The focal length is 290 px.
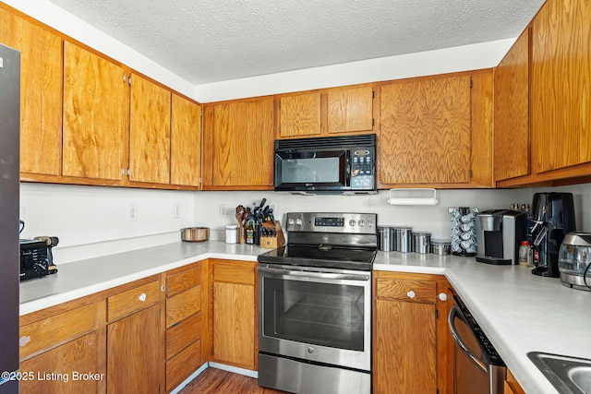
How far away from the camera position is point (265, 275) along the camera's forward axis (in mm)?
1992

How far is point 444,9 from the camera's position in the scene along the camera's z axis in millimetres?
1683

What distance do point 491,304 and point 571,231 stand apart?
728mm

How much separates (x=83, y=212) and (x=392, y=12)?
2.27 m

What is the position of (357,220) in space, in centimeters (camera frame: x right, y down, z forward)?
(50, 18, 234)

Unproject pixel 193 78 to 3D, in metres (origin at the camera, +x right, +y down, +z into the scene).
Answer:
(-0.93, -1.07, 2.67)

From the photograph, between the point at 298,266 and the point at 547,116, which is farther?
the point at 298,266

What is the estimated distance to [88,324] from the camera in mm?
1334

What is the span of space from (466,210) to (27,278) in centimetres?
255

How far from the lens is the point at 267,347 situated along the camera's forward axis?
6.52 ft

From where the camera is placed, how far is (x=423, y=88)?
2020mm

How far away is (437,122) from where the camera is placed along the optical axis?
6.53 ft

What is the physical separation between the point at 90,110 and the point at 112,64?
1.13ft

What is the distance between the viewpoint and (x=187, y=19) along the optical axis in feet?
5.79

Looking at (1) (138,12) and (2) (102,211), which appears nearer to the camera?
(1) (138,12)

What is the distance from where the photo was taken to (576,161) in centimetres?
98

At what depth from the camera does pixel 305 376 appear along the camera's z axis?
189 cm

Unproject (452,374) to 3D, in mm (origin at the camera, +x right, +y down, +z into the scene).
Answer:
(828, 932, 1546)

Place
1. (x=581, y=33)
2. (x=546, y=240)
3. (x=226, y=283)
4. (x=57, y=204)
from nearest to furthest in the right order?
(x=581, y=33) → (x=546, y=240) → (x=57, y=204) → (x=226, y=283)

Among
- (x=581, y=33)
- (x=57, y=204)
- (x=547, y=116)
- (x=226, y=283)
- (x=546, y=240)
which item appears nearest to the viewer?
(x=581, y=33)

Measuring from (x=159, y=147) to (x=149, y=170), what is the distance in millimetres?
202

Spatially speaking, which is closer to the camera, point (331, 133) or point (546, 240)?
point (546, 240)

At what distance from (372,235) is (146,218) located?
1820 mm
